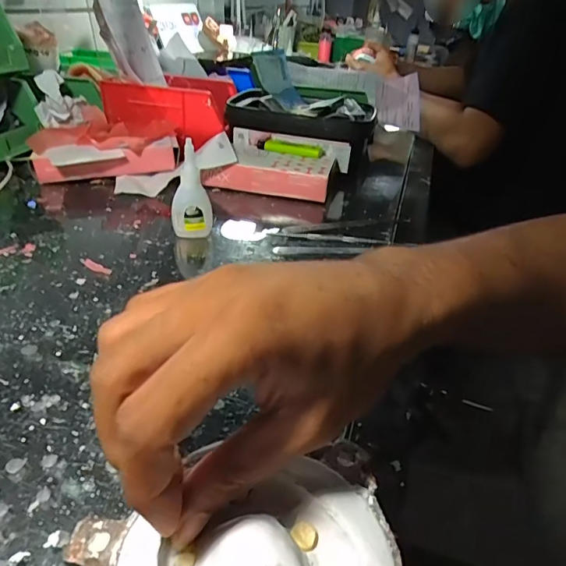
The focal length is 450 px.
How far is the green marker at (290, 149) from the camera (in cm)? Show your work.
Edge pixels: (257, 143), (324, 154)
Physical size across the line of sight ≈ 8.3 cm
Size in pixels = √((324 - 257)² + (154 - 143)²) = 68 px
Depth = focal length · physical size / size in pixels = 450 · 8.3 / 68 = 54.9 cm
